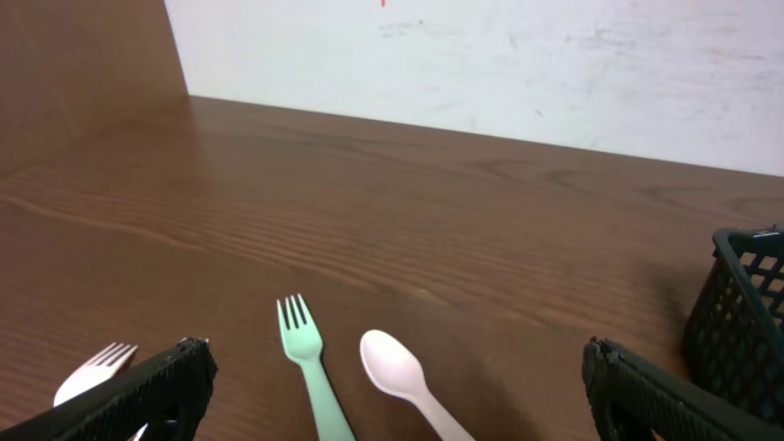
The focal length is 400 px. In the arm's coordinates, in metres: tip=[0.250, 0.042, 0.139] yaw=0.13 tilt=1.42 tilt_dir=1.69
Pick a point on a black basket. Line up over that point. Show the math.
Black basket: at (733, 336)
Going straight down, the gripper lands: below the image
Error right in the image ≈ 0.193 m
Error up in the image ≈ 0.085 m
Image right, in the arm's axes = (cos(yaw), sin(yaw)) = (cos(0.13), sin(0.13)) = (0.992, 0.130)
Image up, in the arm's axes = (-sin(yaw), cos(yaw)) = (-0.130, 0.992)
Move = error right · image right + error up · image up = 0.193 · (0.992, 0.130) + 0.085 · (-0.130, 0.992) = (0.180, 0.109) m
Goal = tip + move = (0.250, 0.042) + (0.180, 0.109) = (0.430, 0.151) m
Length of the move = √(0.180² + 0.109²) = 0.210 m
Lined up already (within 0.02 m)? 0.210 ≥ 0.02, so no
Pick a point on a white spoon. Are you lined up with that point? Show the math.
White spoon: at (393, 368)
Going straight down, the gripper lands: below the image
Error right in the image ≈ 0.007 m
Error up in the image ≈ 0.101 m
Image right, in the arm's axes = (cos(yaw), sin(yaw)) = (cos(0.13), sin(0.13)) = (0.992, 0.130)
Image up, in the arm's axes = (-sin(yaw), cos(yaw)) = (-0.130, 0.992)
Move = error right · image right + error up · image up = 0.007 · (0.992, 0.130) + 0.101 · (-0.130, 0.992) = (-0.006, 0.101) m
Goal = tip + move = (0.250, 0.042) + (-0.006, 0.101) = (0.244, 0.143) m
Length of the move = √((-0.006)² + 0.101²) = 0.101 m
Lined up (within 0.02 m)? 0.101 ≥ 0.02, so no
